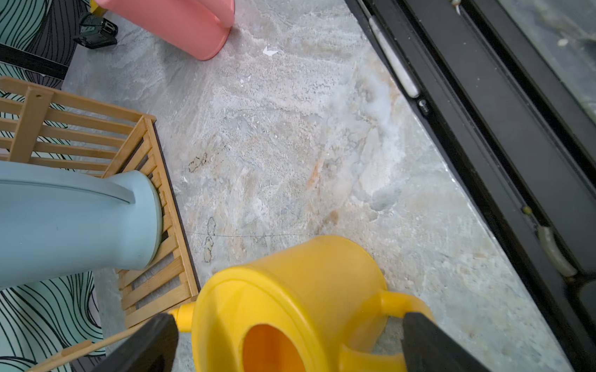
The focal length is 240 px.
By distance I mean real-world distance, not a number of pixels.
d(point 138,89, point 438,228): 503 mm.
foreground pick, point 338,64 vs point 405,274: Point 405,274.
depth of point 81,226: 263 mm.
